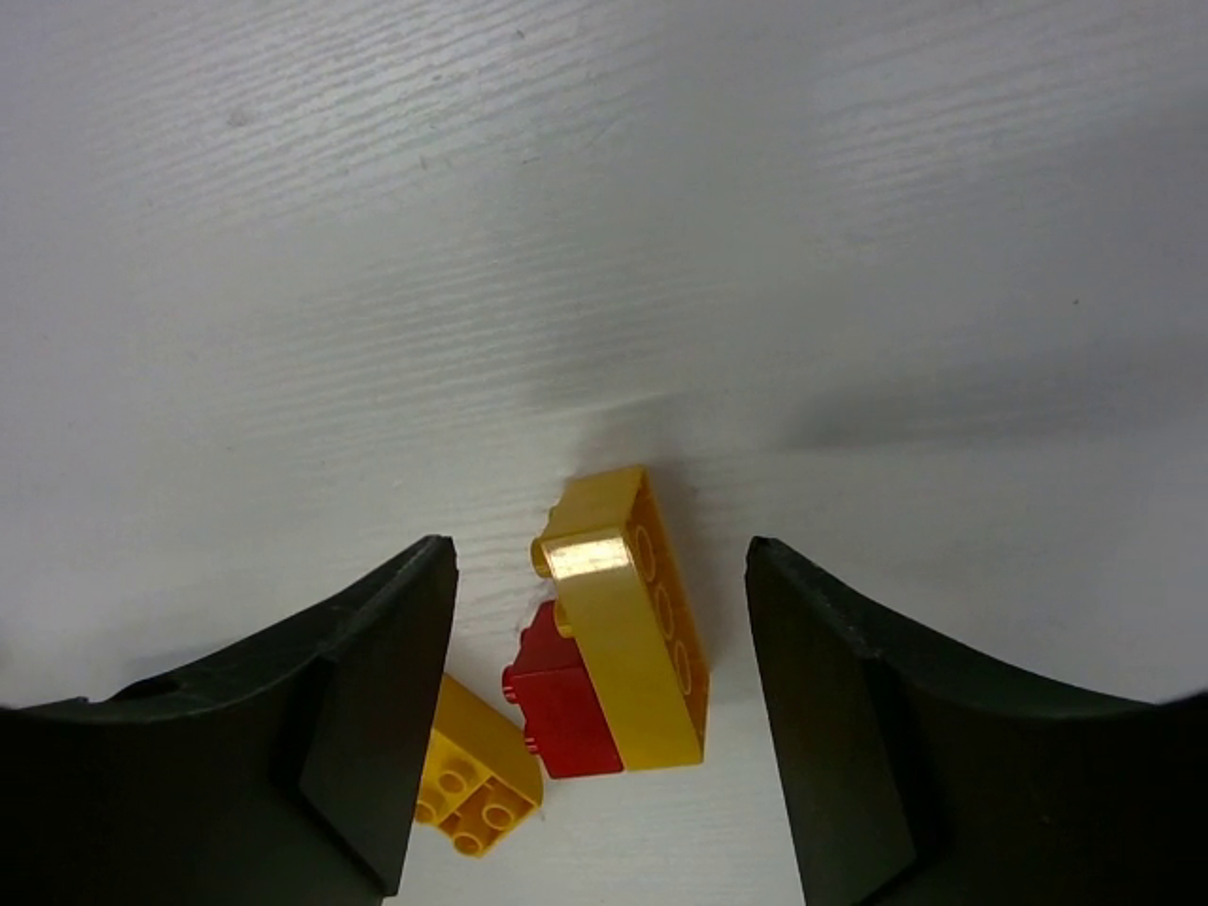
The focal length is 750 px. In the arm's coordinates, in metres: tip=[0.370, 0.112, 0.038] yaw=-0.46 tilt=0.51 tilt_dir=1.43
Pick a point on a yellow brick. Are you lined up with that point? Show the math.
Yellow brick: at (601, 548)
Where the gripper would land: (597, 553)
Error right in the picture ≈ 0.001 m
Error up in the picture ≈ 0.002 m
Picture right, in the arm's axes = (cos(yaw), sin(yaw)) = (cos(-0.46), sin(-0.46)) = (0.896, -0.444)
Picture up, in the arm's axes = (-sin(yaw), cos(yaw)) = (0.444, 0.896)
Move = error right × picture right + error up × picture up = 0.001 × (0.896, -0.444) + 0.002 × (0.444, 0.896) = (0.002, 0.001) m
Goal = tip + move = (0.370, 0.112) + (0.002, 0.001) = (0.372, 0.113) m
Distance to move = √(0.002² + 0.001²) = 0.002 m
Lined up (within 0.02 m)? 0.002 < 0.02, so yes
